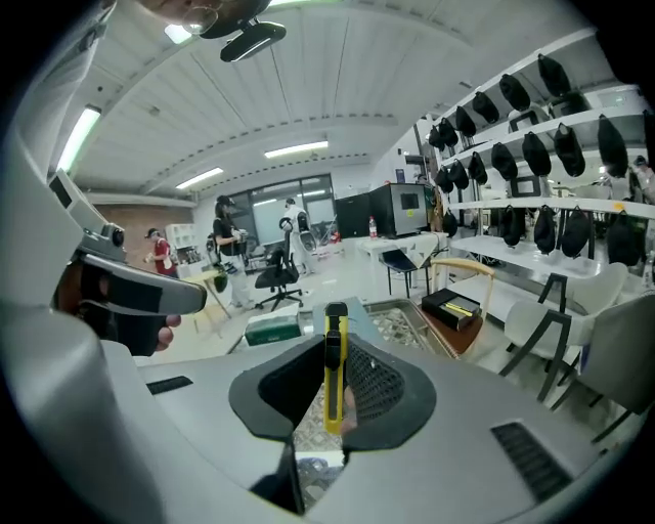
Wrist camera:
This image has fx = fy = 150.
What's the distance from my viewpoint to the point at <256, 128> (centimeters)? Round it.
198 cm
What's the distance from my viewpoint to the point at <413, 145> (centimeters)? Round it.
437 cm
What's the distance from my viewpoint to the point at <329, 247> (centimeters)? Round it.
439 cm
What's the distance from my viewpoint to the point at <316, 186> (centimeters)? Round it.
433 cm
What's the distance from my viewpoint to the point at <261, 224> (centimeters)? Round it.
446 cm
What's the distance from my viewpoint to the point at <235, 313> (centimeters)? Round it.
199 cm
